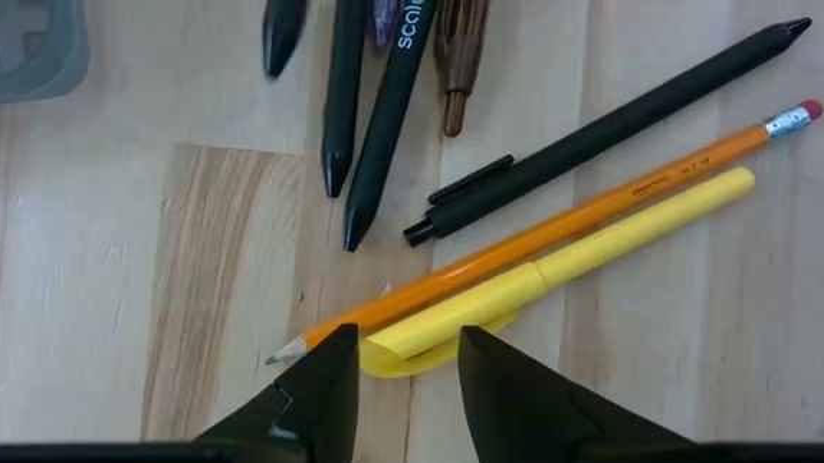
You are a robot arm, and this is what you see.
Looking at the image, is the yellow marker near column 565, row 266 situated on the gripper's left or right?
right
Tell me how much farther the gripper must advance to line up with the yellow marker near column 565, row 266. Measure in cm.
3.6 centimeters
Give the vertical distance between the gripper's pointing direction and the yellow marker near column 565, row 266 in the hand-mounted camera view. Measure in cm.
up by 0.6 centimeters
